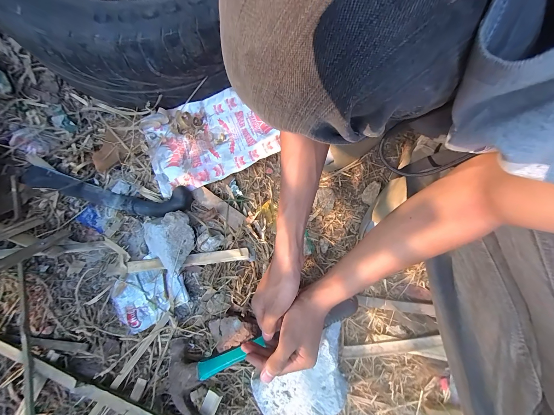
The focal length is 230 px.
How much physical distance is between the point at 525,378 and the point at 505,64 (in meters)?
0.261

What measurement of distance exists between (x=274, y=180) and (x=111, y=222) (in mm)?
346

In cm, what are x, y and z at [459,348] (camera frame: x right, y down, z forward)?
(19.7, 15.2, 25.2)

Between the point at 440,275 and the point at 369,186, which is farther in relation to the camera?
the point at 369,186

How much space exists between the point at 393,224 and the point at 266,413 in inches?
12.82

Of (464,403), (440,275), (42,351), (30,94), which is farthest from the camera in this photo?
(30,94)

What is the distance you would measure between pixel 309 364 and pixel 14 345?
504 mm

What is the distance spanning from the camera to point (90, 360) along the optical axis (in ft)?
1.346

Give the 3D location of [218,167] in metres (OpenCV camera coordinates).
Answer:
(-0.123, -0.084, 0.494)

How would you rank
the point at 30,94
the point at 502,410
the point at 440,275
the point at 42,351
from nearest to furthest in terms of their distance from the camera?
the point at 502,410, the point at 440,275, the point at 42,351, the point at 30,94

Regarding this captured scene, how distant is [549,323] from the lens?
0.667ft

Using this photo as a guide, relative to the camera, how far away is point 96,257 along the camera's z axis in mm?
469

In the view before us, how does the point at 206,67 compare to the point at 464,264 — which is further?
the point at 206,67

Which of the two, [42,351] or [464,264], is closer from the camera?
[464,264]

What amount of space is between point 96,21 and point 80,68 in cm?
8.9

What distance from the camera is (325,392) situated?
0.349m

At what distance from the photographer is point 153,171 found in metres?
0.490

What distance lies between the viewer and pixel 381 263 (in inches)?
11.71

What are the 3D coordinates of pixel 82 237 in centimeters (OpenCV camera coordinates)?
(-39.0, 6.0, 46.7)

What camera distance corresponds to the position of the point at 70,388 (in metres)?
0.384

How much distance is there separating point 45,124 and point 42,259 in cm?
32.5

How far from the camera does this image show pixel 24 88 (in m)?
0.532

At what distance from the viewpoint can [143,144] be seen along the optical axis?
1.639 ft
